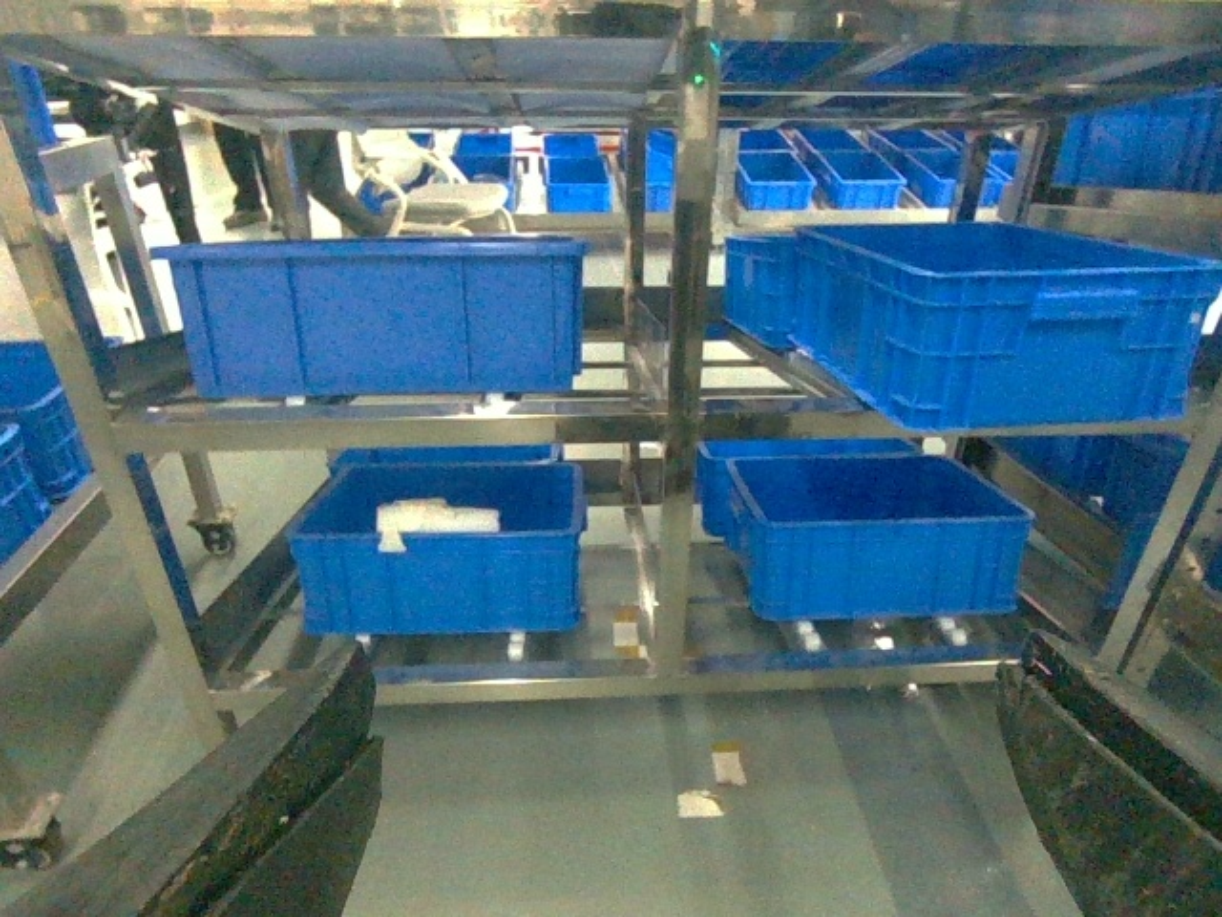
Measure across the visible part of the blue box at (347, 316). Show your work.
Actual size ≈ 45.0 cm
Endpoints: (183, 320), (578, 312)
Size in the image = √((578 - 183)² + (320 - 312)²) = 395 px
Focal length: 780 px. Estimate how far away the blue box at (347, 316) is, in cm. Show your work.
Depth = focal length · actual size / size in the image = 780 · 45.0 / 395 = 88.9 cm
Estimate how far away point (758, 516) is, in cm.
117.7
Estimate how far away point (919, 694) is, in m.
1.439
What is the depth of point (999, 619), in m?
1.341
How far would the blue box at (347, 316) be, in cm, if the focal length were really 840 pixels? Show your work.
Depth = focal length · actual size / size in the image = 840 · 45.0 / 395 = 95.7 cm
